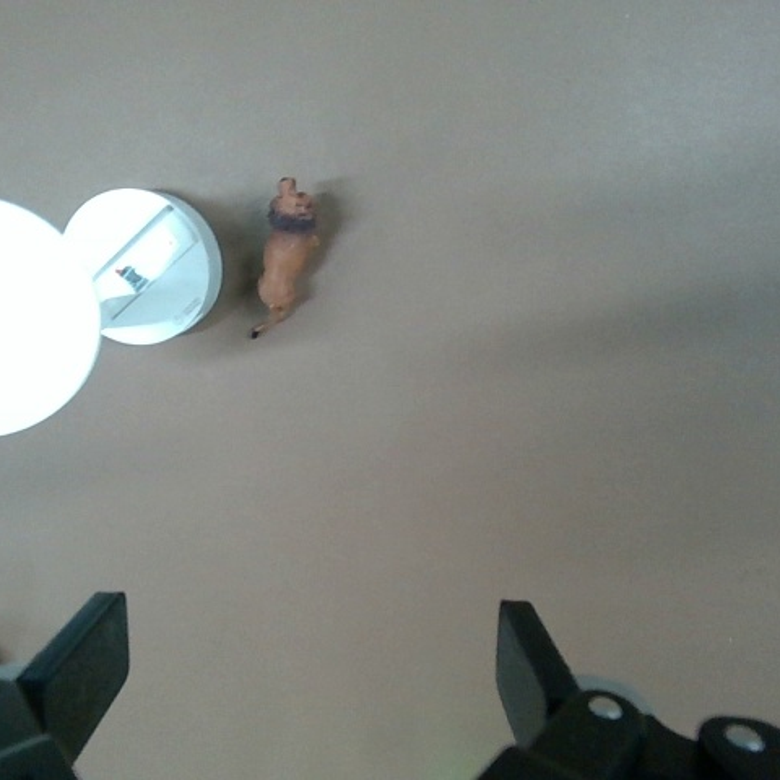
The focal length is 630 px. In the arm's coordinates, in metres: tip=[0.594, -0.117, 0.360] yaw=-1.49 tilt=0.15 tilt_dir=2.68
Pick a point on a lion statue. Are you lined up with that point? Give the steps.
Lion statue: at (286, 260)
Where the gripper would land: (374, 375)
Offset right in the image ~ -0.059 m
Offset up in the image ~ 0.095 m
Image right, in the arm's axes = (cos(yaw), sin(yaw)) = (cos(-1.49), sin(-1.49)) = (0.081, -0.997)
Image up, in the arm's axes = (-sin(yaw), cos(yaw)) = (0.997, 0.081)
Move = offset right * image right + offset up * image up = -0.059 * (0.081, -0.997) + 0.095 * (0.997, 0.081) = (0.090, 0.067) m
Target = tip + move = (0.594, -0.117) + (0.090, 0.067) = (0.684, -0.050) m
Length of the move = sqrt(0.090**2 + 0.067**2) = 0.112 m
Lined up (within 0.02 m)? 0.112 >= 0.02, so no
